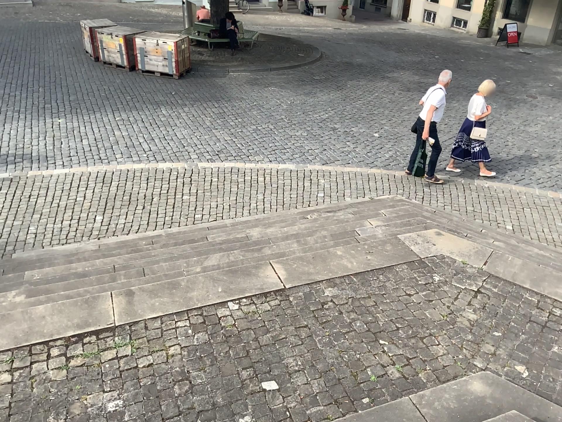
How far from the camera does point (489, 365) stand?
111 inches

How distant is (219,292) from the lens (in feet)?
11.0

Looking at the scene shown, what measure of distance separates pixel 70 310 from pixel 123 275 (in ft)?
2.87

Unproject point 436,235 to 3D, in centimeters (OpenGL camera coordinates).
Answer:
(142, -21, -413)

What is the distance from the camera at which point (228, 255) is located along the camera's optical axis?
4.30 meters

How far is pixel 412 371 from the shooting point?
2.77 meters

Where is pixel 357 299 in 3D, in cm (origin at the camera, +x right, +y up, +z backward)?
(58, -63, -333)

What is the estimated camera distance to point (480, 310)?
3260mm

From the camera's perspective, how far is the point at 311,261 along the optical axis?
376 cm

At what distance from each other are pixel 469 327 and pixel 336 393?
111cm

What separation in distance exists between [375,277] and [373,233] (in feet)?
3.10

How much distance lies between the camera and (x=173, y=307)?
3.14 metres

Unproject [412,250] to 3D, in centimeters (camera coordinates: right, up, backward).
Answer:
(114, -33, -390)

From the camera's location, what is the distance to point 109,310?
3.13 metres

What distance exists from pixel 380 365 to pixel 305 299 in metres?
0.73

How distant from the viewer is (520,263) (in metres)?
3.74
